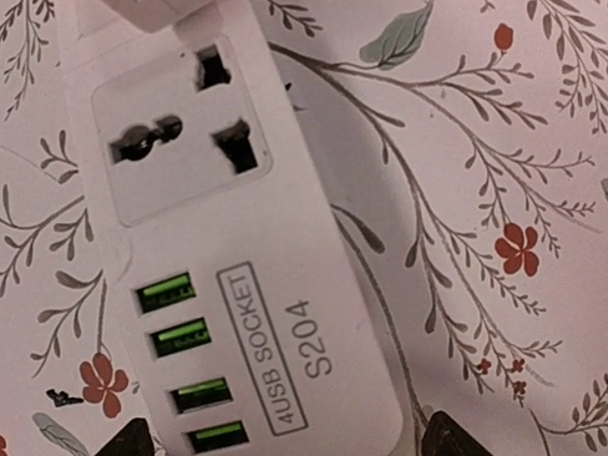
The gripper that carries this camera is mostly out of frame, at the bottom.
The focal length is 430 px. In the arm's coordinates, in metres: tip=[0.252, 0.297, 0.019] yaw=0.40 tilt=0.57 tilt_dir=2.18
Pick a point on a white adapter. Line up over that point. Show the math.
White adapter: pixel (259, 365)
Spot straight below the gripper: (287, 439)
Gap right in the image ≈ -0.002 m
Gap up in the image ≈ 0.023 m
Image right, in the arm's axes = (cos(yaw), sin(yaw)) = (cos(0.40), sin(0.40)) = (0.921, 0.389)
Image up, in the arm's axes = (-sin(yaw), cos(yaw)) = (-0.389, 0.921)
Move = gap right × image right + gap up × image up = -0.002 × (0.921, 0.389) + 0.023 × (-0.389, 0.921) = (-0.011, 0.020) m
Goal = tip + move = (0.252, 0.297) + (-0.011, 0.020) = (0.241, 0.317) m
Length of the move = √((-0.011)² + 0.020²) = 0.023 m
Lined up before the move (within 0.02 m)? 0.023 ≥ 0.02, so no
